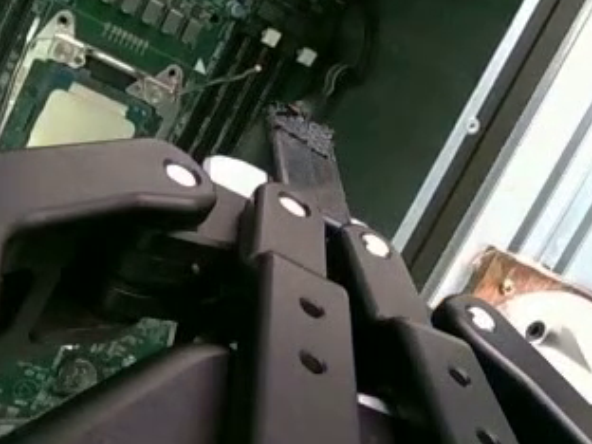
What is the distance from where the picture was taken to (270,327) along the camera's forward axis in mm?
89

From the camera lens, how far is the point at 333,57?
1.199ft

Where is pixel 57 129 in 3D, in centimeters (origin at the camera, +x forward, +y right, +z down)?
(33.4, -10.9, -4.2)

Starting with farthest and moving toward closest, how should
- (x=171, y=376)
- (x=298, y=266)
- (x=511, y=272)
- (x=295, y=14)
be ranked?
(x=511, y=272) > (x=295, y=14) > (x=298, y=266) > (x=171, y=376)

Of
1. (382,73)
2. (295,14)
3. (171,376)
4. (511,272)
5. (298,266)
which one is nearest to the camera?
(171,376)

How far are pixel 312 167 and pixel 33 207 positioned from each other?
0.073 metres

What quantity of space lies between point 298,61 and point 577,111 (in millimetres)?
197

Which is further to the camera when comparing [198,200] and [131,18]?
[131,18]

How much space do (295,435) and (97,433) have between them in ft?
0.063

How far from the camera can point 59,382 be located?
38.2cm

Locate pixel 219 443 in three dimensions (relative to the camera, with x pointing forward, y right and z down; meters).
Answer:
(0.078, -0.008, 0.023)

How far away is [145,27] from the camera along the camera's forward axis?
0.341m

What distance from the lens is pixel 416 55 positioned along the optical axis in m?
0.301

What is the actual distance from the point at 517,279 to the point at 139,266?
1.321 feet

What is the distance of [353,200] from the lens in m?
0.304

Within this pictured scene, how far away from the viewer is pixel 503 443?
0.306 ft

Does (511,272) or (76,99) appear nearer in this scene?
(76,99)

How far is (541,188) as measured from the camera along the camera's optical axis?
470mm

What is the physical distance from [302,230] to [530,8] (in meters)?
0.150

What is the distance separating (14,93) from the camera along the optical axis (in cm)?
32.9

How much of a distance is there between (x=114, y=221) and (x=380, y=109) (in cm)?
22.5

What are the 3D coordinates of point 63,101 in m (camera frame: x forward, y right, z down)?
(0.331, -0.105, -0.055)

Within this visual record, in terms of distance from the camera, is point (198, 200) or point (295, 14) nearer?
point (198, 200)
